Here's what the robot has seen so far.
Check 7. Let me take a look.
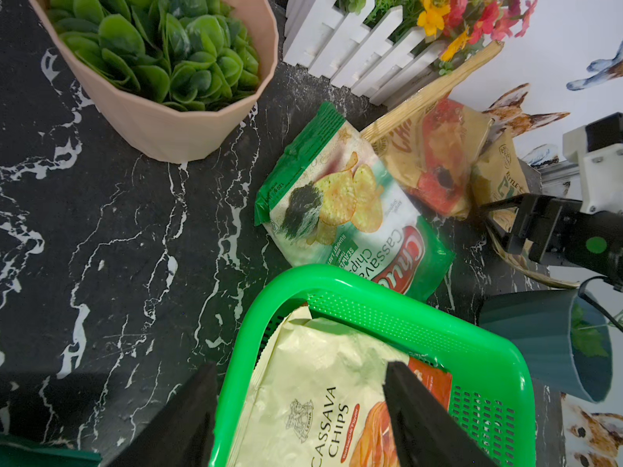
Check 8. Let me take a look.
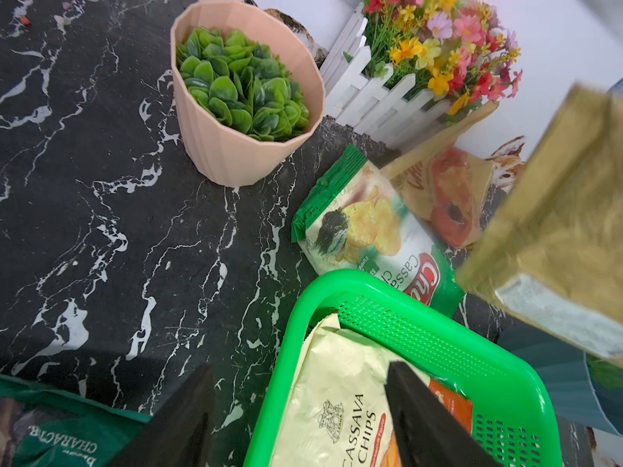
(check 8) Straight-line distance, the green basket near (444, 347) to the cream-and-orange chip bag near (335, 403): 0.142 m.
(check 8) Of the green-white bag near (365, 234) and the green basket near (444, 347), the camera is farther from the green-white bag.
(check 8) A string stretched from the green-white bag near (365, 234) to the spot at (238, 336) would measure 0.201 m.
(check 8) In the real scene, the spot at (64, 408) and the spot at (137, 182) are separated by 0.188 m, point to point.
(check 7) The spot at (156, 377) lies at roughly 0.228 m from the camera.
